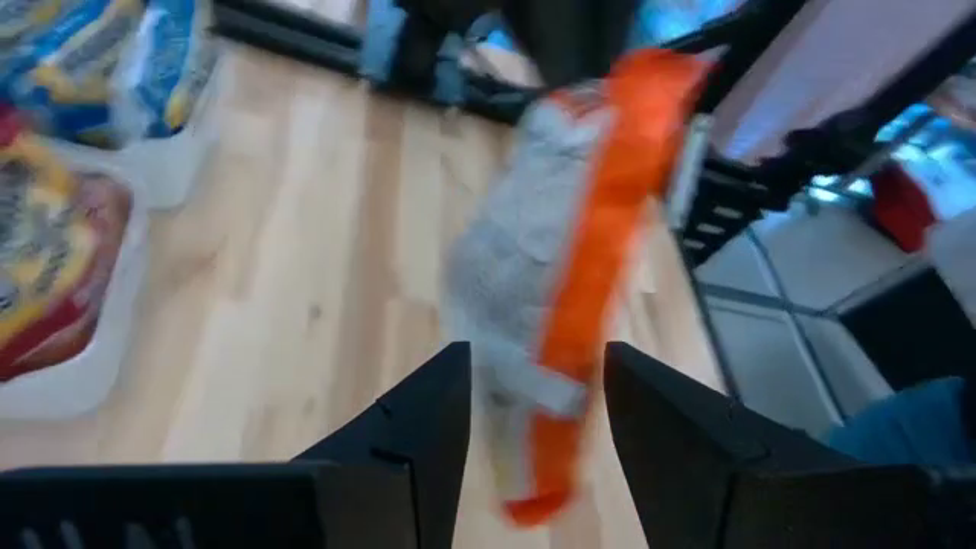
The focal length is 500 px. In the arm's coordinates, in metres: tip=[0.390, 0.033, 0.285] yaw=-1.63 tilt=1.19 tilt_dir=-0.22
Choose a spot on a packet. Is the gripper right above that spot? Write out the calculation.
Packet: at (572, 290)
Where the gripper would land: (537, 365)
Error right in the image ≈ 0.001 m
Error up in the image ≈ 0.009 m
Image right, in the arm's axes = (cos(yaw), sin(yaw)) = (cos(-1.63), sin(-1.63)) = (-0.059, -0.998)
Image up, in the arm's axes = (-sin(yaw), cos(yaw)) = (0.998, -0.059)
Move = error right * image right + error up * image up = 0.001 * (-0.059, -0.998) + 0.009 * (0.998, -0.059) = (0.009, -0.002) m
Goal = tip + move = (0.390, 0.033) + (0.009, -0.002) = (0.399, 0.031) m
Distance to move = sqrt(0.009^2 + (-0.002)^2) = 0.009 m
Lined up (within 0.02 m)? 0.009 < 0.02, so yes
